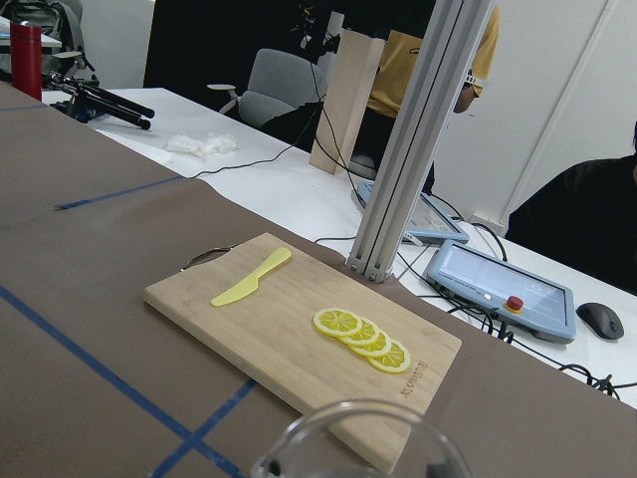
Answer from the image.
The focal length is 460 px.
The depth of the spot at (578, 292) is 110.6 cm.
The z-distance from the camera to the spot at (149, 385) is 44.0 cm.
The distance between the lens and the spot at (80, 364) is 44.0 cm.
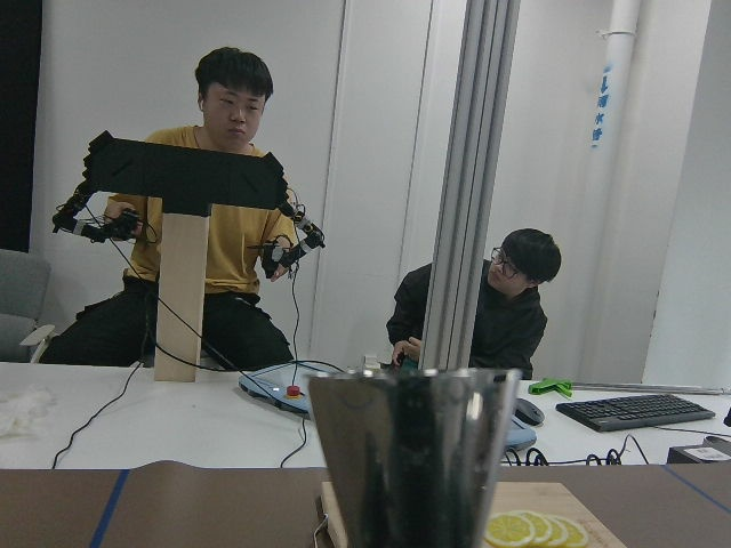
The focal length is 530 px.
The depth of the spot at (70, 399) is 109.5 cm.
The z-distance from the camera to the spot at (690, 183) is 228.9 cm.
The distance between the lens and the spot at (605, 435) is 122.3 cm.
